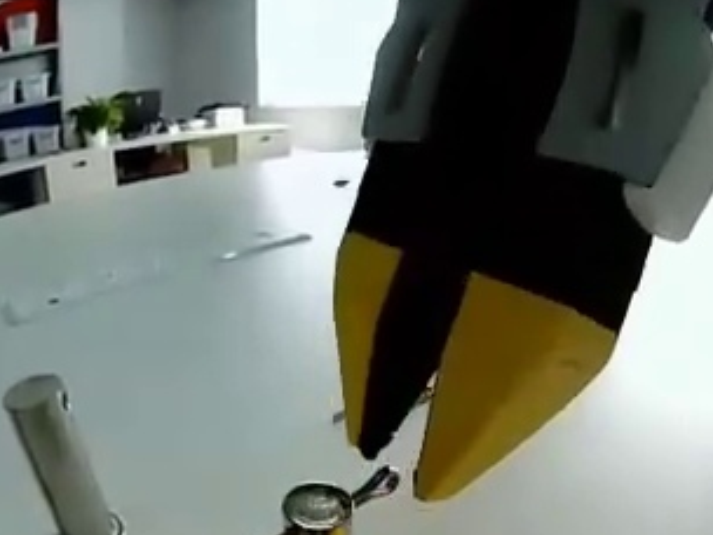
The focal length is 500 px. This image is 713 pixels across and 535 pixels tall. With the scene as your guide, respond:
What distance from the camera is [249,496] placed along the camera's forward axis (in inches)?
6.51

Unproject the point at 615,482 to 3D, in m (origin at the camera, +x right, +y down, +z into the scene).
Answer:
(0.112, 0.084, 0.175)

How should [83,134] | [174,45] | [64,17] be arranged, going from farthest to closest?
[174,45] → [64,17] → [83,134]

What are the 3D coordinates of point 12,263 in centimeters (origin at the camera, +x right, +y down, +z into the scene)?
(-37.0, -2.1, 45.1)

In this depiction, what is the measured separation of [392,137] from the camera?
0.349 feet

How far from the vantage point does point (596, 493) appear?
169mm

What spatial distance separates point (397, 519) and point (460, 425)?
9.5 cm

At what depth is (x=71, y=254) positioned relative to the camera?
466 mm

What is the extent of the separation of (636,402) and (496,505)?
0.405 ft

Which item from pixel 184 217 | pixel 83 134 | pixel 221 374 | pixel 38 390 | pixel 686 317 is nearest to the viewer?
pixel 38 390

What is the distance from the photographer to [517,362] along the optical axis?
0.078 m

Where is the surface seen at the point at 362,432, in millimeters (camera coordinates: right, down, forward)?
(2, 36, 104)

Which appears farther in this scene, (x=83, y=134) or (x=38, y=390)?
(x=83, y=134)

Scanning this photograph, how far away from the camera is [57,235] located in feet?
1.833

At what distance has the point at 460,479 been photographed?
0.281 ft

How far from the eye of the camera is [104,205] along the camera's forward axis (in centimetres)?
72.7

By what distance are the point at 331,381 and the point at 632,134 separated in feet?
0.662

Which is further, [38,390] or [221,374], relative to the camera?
[221,374]

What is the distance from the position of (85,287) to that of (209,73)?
16.526ft

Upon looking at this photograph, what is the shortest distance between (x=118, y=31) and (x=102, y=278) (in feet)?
17.831

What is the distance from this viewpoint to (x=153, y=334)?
0.292 m

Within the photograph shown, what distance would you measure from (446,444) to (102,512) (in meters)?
0.118

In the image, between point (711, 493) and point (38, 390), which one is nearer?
point (38, 390)
